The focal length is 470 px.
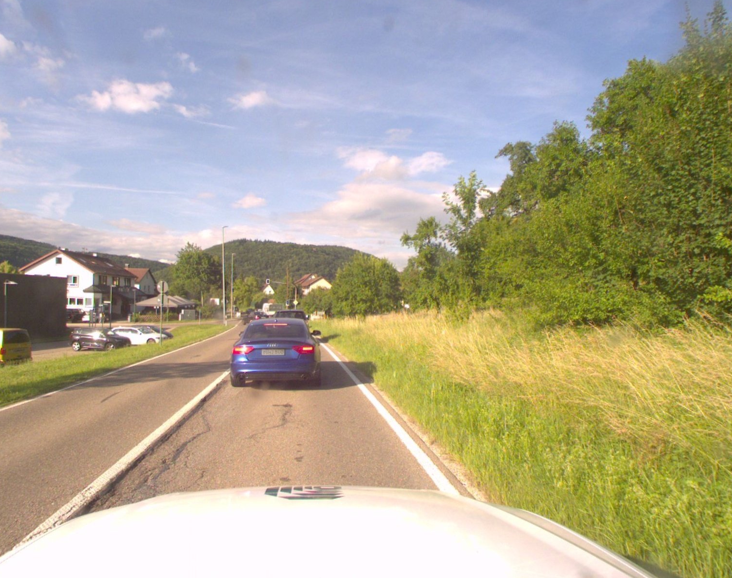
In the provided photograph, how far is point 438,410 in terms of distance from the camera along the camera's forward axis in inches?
266

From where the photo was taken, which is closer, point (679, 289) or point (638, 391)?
point (638, 391)

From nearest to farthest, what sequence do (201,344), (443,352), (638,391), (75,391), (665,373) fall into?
(638,391) → (665,373) → (75,391) → (443,352) → (201,344)

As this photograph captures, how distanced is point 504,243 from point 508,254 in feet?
3.10

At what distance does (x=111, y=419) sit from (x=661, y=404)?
21.8ft

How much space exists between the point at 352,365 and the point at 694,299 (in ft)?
24.6

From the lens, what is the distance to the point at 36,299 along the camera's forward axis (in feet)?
124

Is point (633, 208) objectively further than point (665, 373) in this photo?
Yes

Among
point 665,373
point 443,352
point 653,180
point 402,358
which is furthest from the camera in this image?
point 402,358

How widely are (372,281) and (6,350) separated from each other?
2834cm

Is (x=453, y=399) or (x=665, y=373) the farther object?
(x=453, y=399)

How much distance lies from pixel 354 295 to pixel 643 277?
32.3 metres

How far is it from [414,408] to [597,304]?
6384 mm

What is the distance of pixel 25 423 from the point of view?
5.76 metres

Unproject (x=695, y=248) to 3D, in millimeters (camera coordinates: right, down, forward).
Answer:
(5527, -657, 9025)

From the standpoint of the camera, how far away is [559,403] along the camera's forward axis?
21.8 ft

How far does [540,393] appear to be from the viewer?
22.7 feet

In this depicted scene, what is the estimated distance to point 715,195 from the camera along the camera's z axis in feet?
29.3

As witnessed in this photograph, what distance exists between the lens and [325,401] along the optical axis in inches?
306

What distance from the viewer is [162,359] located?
46.5 ft

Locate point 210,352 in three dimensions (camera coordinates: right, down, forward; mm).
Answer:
(-5934, 2360, 16873)

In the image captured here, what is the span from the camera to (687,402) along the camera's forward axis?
515 cm

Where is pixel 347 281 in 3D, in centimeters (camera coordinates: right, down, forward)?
(-196, -58, 4309)
